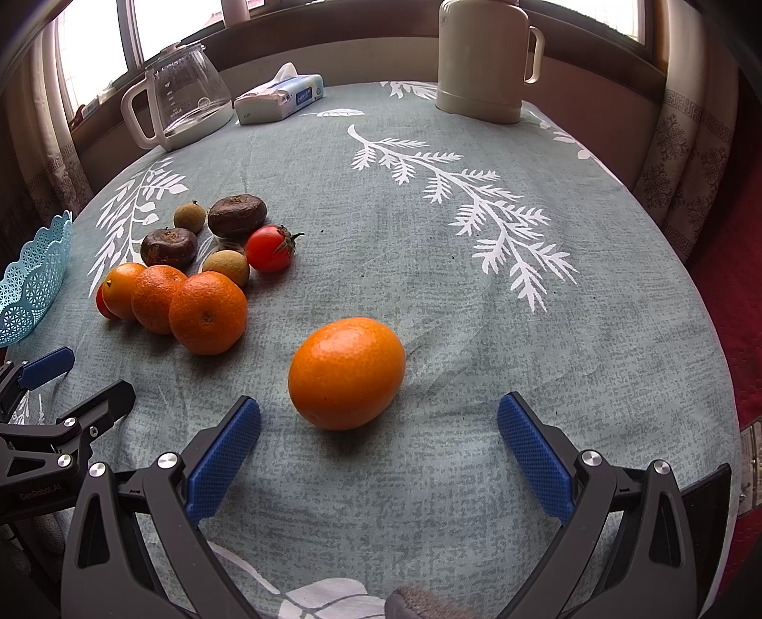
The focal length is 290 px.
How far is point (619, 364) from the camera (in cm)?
11.0
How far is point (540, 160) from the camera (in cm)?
22.9
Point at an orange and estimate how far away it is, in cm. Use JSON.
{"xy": [345, 373], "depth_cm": 8.9}
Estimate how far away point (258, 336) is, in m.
0.136
